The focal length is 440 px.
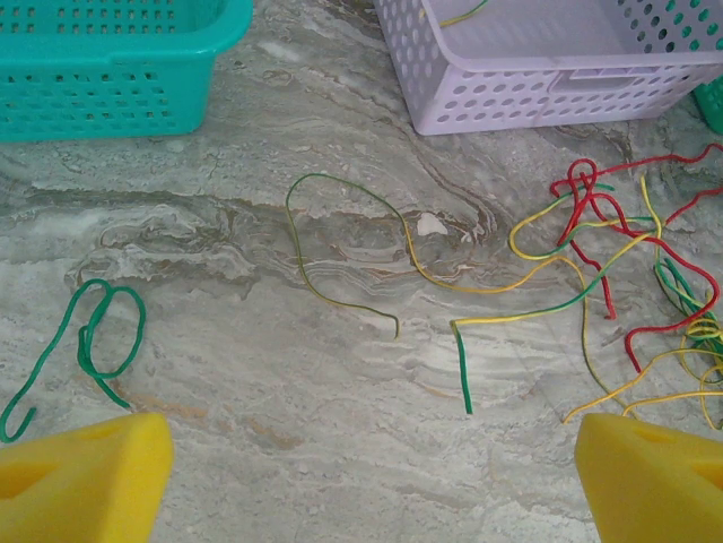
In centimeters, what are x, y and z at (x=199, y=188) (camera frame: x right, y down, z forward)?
(-10.8, -5.4, 28.6)

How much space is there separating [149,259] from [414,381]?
0.571ft

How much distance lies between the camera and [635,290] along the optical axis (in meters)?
0.323

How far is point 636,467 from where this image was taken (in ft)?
0.243

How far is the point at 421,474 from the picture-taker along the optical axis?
24.9 cm

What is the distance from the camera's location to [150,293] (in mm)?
256

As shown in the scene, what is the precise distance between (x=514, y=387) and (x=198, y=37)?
0.258 meters

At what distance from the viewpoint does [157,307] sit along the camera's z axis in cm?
25.4

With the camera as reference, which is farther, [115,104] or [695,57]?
[695,57]

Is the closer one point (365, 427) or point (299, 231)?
point (365, 427)

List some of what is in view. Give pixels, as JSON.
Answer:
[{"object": "lone green cable", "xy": [96, 339]}]

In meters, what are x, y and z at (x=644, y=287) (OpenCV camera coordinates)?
(0.205, 0.012, 0.325)

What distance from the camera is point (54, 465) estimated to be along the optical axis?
0.228 feet

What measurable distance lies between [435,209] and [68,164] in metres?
0.240

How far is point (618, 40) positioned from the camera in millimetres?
417

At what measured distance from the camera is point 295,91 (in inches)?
12.92

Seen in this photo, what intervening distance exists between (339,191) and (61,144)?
17.9cm

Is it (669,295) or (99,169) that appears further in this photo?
(669,295)
